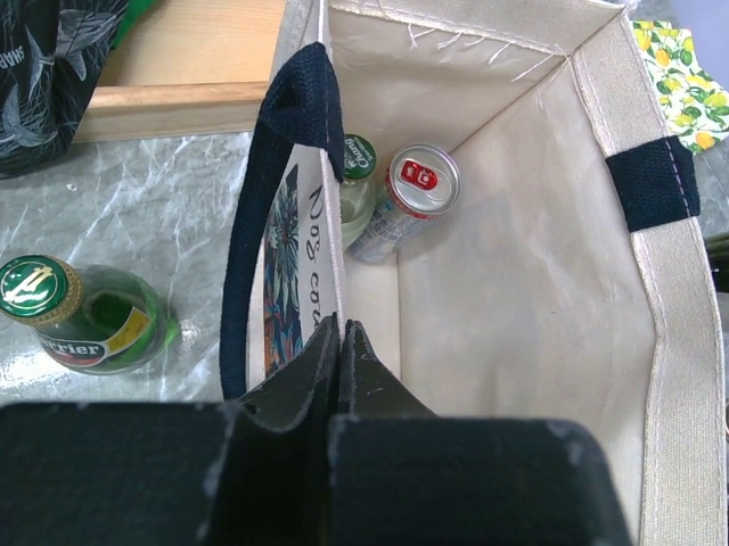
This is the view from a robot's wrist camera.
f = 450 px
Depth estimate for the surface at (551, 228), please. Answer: about 24.7 cm
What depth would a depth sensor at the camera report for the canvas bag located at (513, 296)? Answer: about 28.3 cm
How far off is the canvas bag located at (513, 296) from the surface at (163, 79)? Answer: about 34.6 cm
